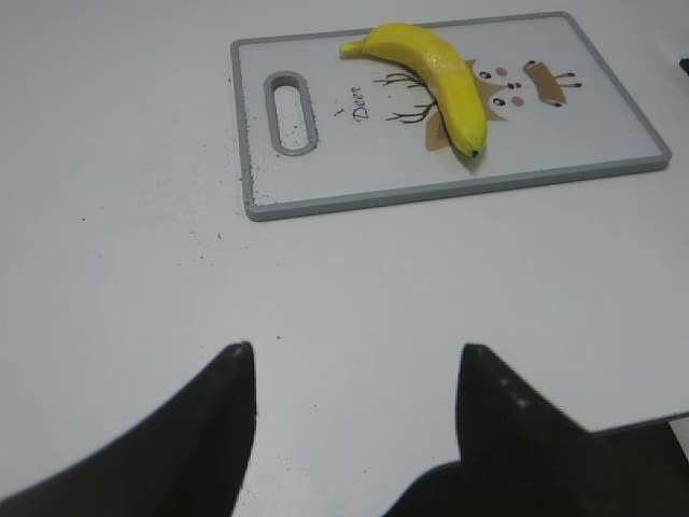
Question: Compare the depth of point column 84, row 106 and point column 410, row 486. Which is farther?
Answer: point column 84, row 106

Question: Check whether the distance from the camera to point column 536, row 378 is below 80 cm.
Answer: Yes.

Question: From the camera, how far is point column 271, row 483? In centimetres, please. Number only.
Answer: 31.1

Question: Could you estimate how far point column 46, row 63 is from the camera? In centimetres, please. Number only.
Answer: 54.0

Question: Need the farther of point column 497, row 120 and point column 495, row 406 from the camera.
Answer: point column 497, row 120

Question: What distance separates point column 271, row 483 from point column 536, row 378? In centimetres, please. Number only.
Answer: 17.7

